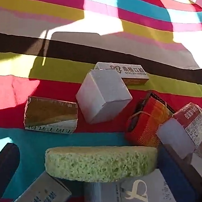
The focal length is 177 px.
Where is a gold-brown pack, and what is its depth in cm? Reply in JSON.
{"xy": [52, 117], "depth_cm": 14.4}
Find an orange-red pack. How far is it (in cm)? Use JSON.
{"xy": [148, 124], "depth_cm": 16.1}
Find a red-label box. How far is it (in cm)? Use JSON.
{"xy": [193, 125], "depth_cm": 13.9}
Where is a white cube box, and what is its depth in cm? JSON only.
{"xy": [105, 99], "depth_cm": 15.3}
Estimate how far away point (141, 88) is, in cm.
25.4
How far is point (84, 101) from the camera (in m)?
0.181
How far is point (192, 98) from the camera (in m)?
0.300
